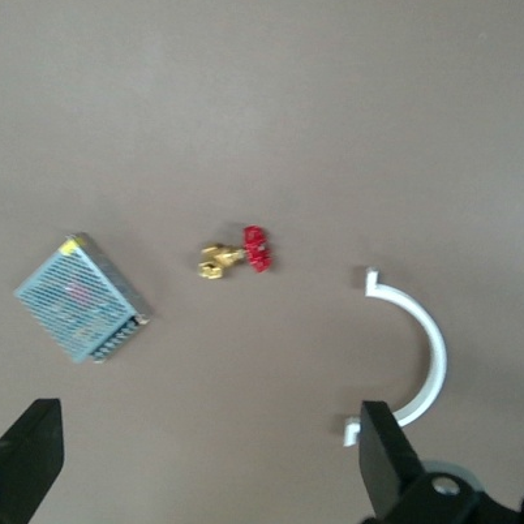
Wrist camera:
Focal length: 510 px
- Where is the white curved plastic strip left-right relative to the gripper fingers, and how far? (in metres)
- Right by 0.211 m.
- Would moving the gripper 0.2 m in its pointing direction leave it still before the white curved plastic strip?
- Yes.
